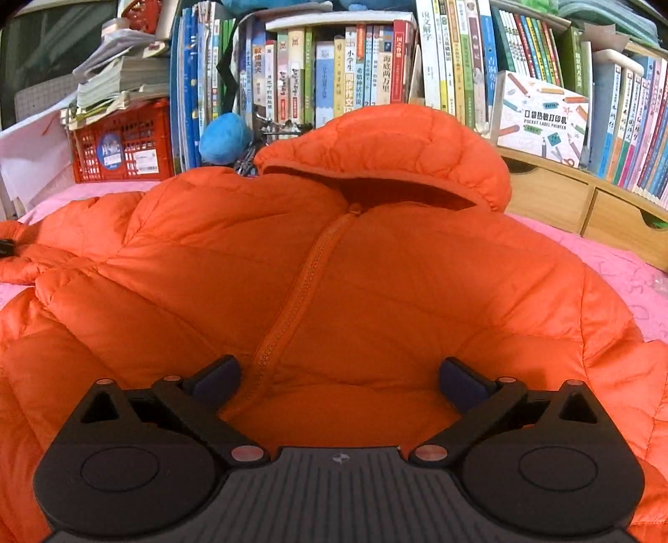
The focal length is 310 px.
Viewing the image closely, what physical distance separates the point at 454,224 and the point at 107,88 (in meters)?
0.520

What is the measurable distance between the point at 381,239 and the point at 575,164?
0.294 metres

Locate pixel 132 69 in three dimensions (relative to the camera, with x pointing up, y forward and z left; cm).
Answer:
(32.2, 30.0, 30.9)

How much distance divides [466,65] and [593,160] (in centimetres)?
20.3

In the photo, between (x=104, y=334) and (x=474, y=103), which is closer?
(x=104, y=334)

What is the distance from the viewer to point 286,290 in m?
0.162

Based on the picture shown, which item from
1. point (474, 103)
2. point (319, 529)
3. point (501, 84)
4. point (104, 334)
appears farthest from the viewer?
point (474, 103)

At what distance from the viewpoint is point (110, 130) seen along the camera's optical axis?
0.405 m

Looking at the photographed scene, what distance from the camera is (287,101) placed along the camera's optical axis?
1.228 ft

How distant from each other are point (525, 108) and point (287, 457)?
0.376m

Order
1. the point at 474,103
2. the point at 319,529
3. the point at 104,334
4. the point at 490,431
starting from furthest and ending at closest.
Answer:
the point at 474,103, the point at 104,334, the point at 490,431, the point at 319,529

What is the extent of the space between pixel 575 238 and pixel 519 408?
0.340 metres

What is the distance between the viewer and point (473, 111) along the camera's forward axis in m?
0.337

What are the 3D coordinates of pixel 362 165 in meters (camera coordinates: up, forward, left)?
(0.100, 0.243, -0.017)

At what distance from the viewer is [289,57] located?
0.333m

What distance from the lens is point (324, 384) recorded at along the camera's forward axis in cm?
12.9

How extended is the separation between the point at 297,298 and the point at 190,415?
0.097 m

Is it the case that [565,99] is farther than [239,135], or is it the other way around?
[239,135]

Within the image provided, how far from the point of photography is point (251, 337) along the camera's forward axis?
14.3cm

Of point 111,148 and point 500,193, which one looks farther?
point 111,148

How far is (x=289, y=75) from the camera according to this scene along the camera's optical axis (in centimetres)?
35.1

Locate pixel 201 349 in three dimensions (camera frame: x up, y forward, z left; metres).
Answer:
(-0.029, 0.134, 0.065)

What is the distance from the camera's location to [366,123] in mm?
309
